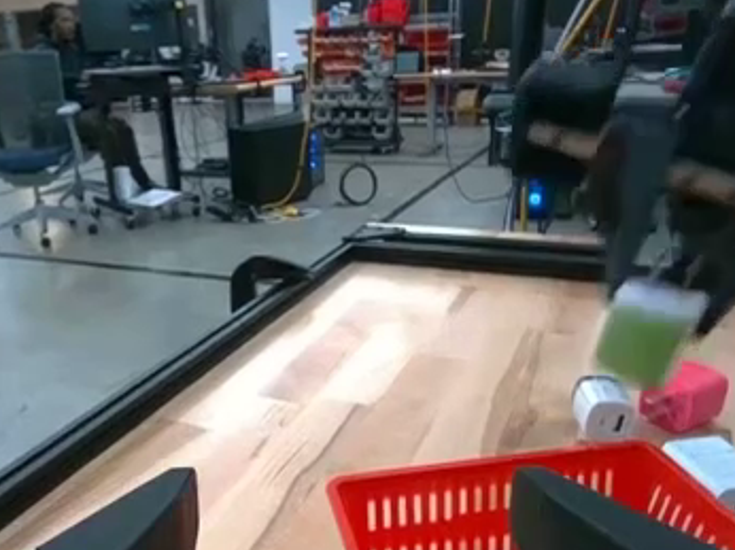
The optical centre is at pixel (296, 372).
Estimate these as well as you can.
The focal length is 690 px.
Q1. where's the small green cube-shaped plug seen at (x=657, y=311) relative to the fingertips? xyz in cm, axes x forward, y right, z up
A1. 15.2, 12.7, 4.2

